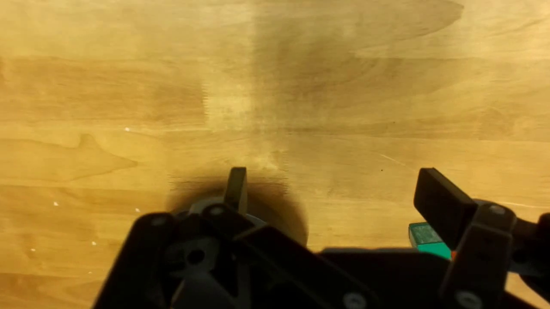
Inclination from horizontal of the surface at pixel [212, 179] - 0 deg
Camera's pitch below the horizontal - 64 deg
